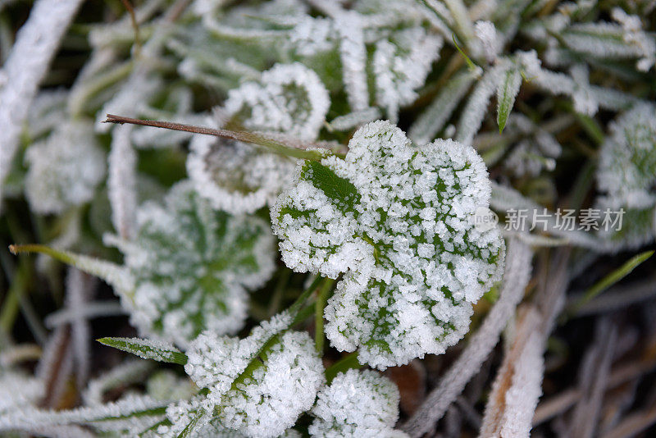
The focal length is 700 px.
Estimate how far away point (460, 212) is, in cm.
7.4
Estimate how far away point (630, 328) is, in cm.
10.6
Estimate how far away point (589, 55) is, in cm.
9.3
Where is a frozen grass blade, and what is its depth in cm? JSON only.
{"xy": [147, 349], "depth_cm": 7.6}
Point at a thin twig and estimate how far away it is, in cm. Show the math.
Pixel: (224, 135)
Opposite edges: (107, 114), (321, 153)
Size in the image = sqrt((321 - 107)^2 + (153 - 114)^2) = 218 px
Physical size ≈ 2.4 cm
Distance = focal length * physical size / size in the image = 700 * 2.4 / 218 = 7.7 cm
